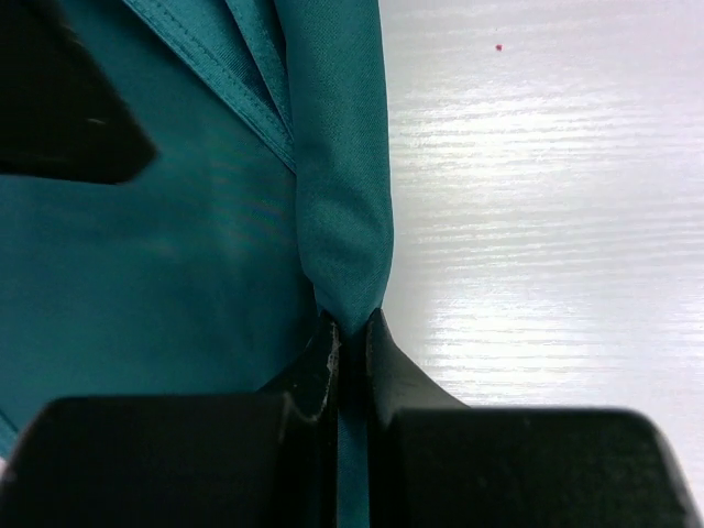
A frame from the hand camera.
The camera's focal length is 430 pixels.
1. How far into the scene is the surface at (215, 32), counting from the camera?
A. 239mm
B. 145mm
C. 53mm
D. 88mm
B
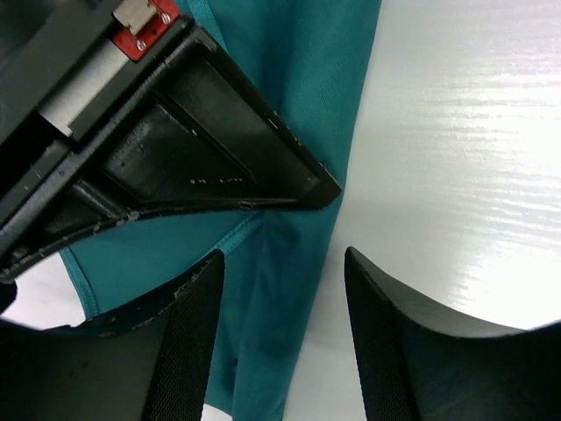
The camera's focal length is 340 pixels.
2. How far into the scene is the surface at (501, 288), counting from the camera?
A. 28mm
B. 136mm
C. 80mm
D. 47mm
B
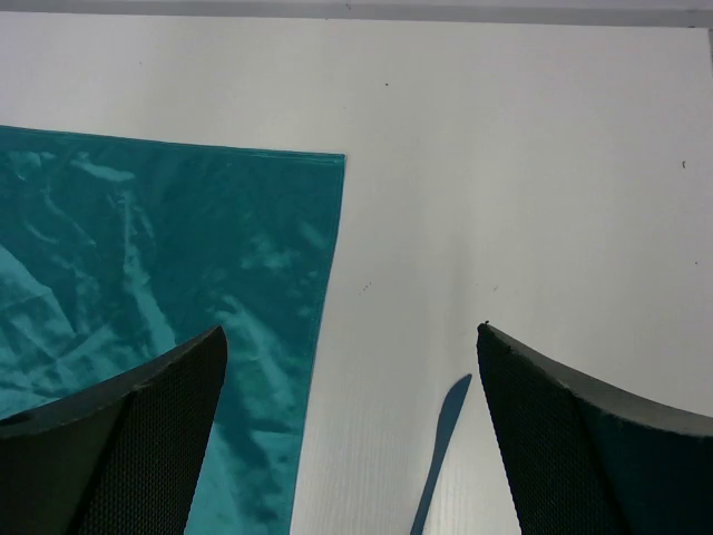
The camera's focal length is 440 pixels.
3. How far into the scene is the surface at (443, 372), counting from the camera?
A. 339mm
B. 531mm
A
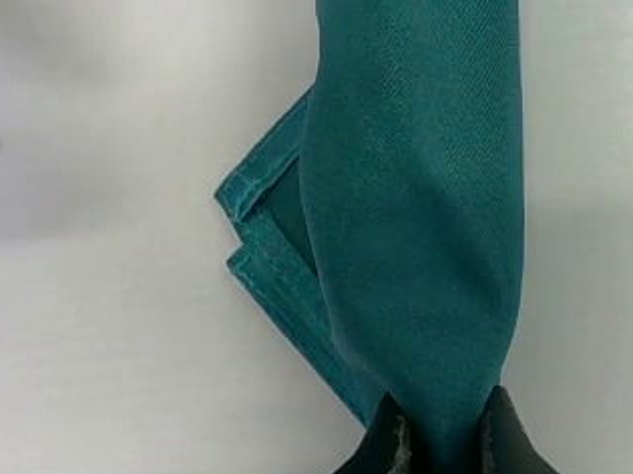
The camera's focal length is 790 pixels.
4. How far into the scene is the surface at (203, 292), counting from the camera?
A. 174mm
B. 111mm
A
